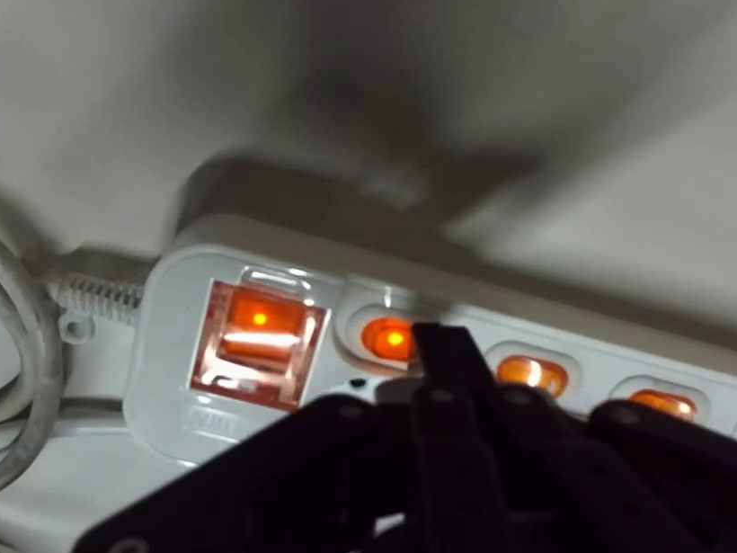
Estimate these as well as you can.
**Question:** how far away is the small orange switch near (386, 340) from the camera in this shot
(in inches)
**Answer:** 7.6in

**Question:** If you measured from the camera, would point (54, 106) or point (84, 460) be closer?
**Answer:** point (54, 106)

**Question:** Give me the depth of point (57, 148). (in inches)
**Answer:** 8.2in

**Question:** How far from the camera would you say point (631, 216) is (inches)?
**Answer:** 8.9in

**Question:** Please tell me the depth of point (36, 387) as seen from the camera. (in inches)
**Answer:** 8.4in

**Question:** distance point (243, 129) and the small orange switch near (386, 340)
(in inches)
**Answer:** 3.2in

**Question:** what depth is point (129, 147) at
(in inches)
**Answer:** 8.2in

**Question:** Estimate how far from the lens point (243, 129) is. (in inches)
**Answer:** 8.2in

